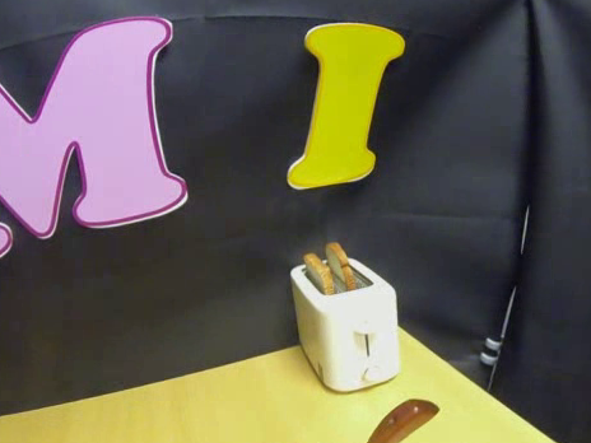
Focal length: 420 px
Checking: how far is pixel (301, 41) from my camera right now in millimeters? Roughly 522 mm.
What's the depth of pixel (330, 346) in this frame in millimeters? Looks like 551 mm.
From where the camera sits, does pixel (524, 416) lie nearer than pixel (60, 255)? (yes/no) no
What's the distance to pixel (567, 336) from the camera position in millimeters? Approximately 601 mm.
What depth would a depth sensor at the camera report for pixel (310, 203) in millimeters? It's 656 mm away.
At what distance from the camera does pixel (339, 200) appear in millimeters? Around 685 mm.
